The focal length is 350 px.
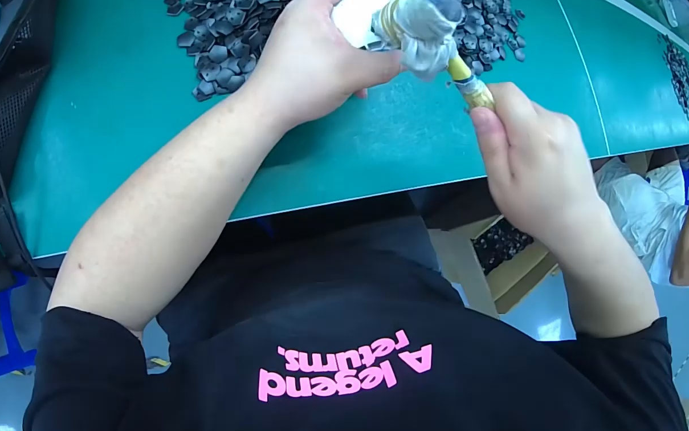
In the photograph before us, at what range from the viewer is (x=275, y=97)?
0.714 feet

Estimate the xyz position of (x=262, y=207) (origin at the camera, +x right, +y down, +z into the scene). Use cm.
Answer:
(-7.3, -0.7, 30.6)

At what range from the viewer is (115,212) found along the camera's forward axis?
0.680 feet

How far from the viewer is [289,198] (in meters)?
0.313

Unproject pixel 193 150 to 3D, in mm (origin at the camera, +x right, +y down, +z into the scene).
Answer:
(-99, -43, 213)

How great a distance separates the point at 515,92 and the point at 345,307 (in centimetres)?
22.9

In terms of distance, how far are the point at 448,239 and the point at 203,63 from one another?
2.487 ft

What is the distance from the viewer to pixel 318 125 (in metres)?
0.323

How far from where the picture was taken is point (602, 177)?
948 millimetres

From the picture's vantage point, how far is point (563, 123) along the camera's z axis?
0.627 feet

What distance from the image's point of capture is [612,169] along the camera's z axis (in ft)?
2.988

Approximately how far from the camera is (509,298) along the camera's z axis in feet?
2.970

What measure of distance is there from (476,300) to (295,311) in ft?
2.242

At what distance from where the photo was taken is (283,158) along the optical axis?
0.315 metres

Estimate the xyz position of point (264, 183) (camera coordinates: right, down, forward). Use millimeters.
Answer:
(-72, -29, 309)
